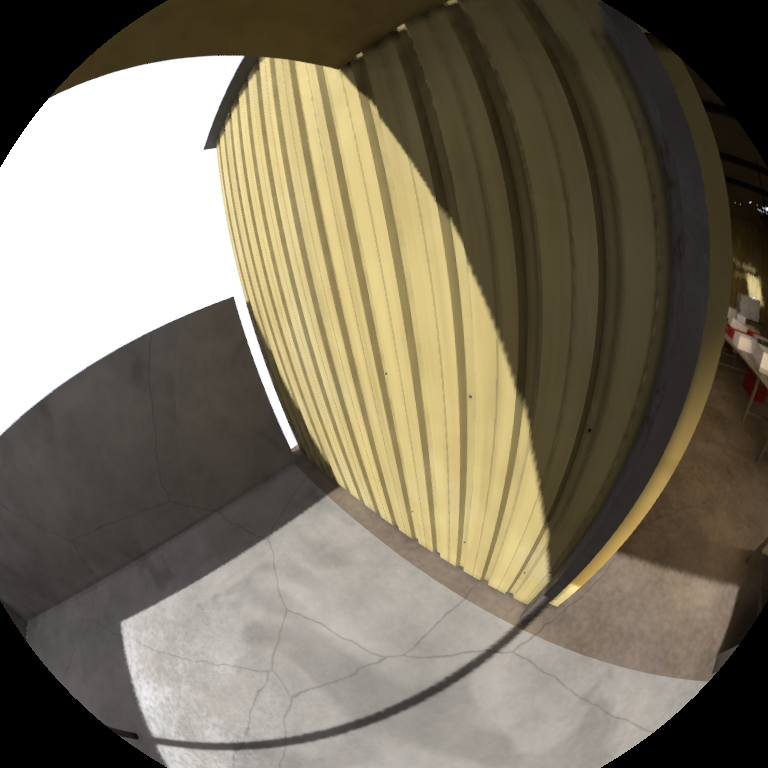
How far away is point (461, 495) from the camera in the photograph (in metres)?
1.005

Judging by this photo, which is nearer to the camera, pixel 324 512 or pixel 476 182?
pixel 476 182

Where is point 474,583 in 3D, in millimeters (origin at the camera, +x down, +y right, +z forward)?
(1190, 540, 1208)

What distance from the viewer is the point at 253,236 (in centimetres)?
136.3

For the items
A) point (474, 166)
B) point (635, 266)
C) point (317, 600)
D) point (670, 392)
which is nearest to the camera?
point (670, 392)

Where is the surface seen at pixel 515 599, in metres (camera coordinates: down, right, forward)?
(1.235, 0.754, 1.034)

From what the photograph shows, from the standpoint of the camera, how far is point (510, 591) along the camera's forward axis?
42.48 inches

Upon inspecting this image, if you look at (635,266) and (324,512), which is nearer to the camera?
(635,266)

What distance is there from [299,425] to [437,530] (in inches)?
59.36

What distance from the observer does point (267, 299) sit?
157.4cm

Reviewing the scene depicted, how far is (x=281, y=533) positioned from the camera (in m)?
1.762

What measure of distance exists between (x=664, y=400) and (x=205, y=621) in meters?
2.481

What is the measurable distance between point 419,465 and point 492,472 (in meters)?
0.376

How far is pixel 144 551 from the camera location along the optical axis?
1426mm

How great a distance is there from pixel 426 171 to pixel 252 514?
255.7 centimetres

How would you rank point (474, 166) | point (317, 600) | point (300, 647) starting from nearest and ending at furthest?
point (474, 166)
point (300, 647)
point (317, 600)

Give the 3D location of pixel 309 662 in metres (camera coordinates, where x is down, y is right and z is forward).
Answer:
(1.561, -0.418, 0.853)

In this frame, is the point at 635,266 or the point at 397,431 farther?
the point at 397,431

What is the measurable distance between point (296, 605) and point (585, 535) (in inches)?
64.64

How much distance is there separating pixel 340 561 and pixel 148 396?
6.117ft

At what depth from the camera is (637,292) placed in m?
0.317

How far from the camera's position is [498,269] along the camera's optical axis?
52.5cm

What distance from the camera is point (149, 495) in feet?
4.939
